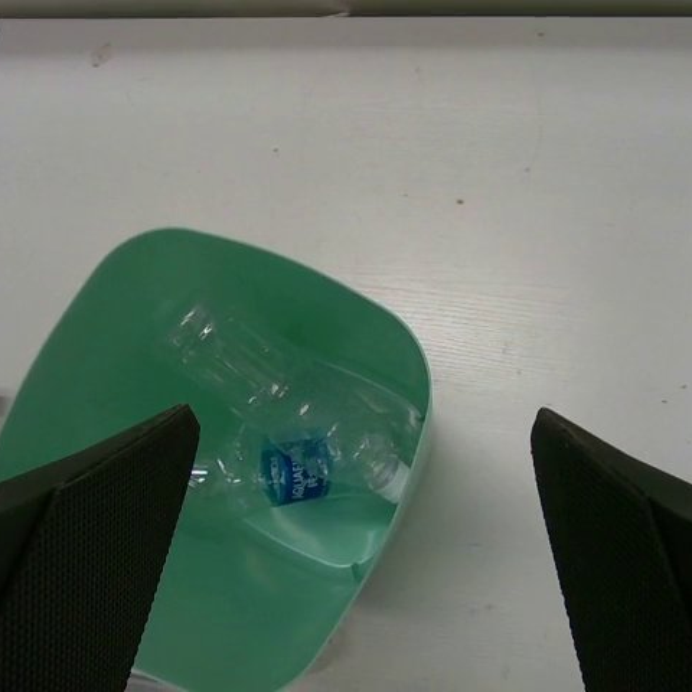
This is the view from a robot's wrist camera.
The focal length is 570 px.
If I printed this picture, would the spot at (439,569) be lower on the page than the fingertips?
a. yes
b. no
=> a. yes
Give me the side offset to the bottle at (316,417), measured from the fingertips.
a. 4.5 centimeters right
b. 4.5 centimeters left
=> b. 4.5 centimeters left
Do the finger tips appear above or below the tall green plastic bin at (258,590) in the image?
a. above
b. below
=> a. above
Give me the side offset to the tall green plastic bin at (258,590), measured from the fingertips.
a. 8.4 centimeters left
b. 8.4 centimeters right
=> a. 8.4 centimeters left
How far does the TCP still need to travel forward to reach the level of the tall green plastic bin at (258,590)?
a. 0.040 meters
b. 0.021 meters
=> a. 0.040 meters
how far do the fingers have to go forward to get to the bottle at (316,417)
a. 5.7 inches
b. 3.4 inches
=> a. 5.7 inches
